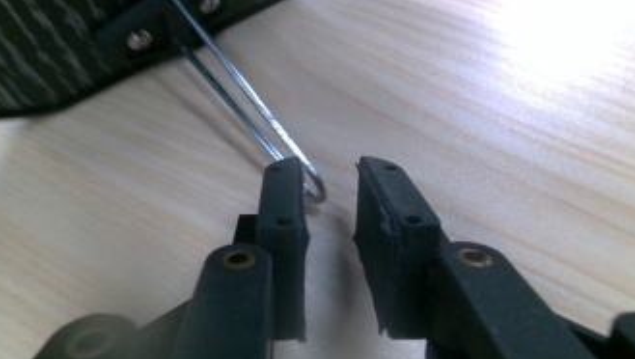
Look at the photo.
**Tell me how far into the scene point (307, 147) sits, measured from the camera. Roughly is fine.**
Somewhere near 13 centimeters.

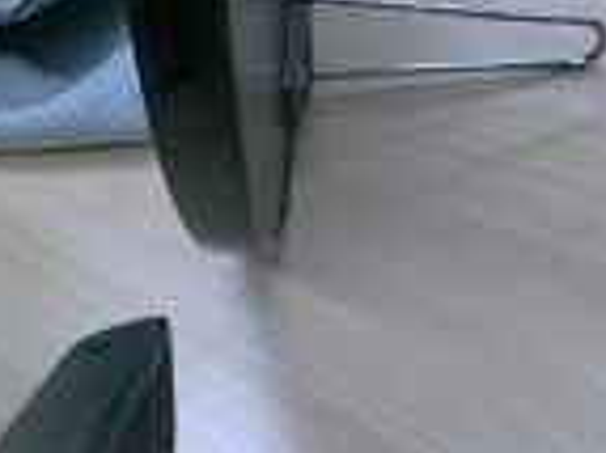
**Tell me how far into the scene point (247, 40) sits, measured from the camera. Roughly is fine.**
Somewhere near 13 centimeters.

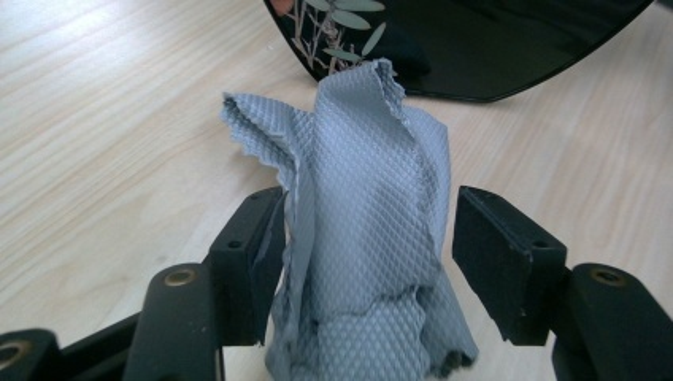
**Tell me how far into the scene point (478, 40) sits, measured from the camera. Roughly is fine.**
Somewhere near 17 centimeters.

